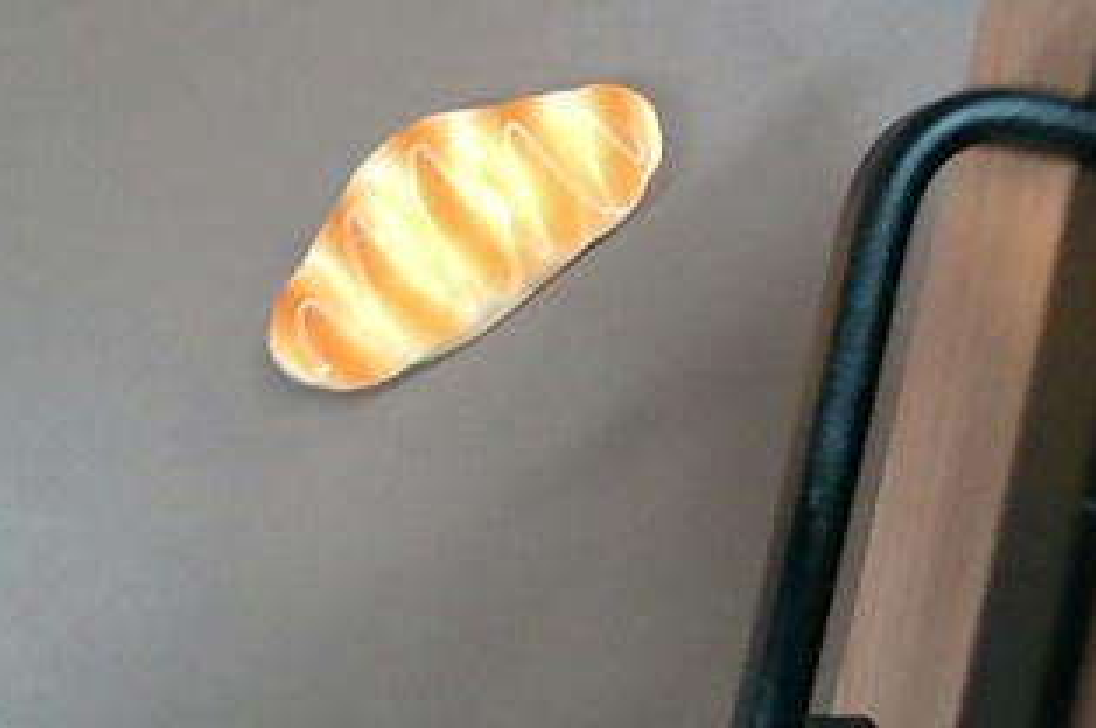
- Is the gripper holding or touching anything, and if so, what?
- Nothing that can be seen
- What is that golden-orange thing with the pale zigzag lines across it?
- It looks like a bread roll, or something made to look like one.
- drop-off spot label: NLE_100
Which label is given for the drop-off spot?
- The drop-off spot's label is NLE_100.
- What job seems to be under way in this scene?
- No clear task is under way; the camera is just looking at a bread-shaped item on a grey surface.
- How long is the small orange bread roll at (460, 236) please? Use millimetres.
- 128 mm
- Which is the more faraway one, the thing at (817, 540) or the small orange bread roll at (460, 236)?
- the small orange bread roll
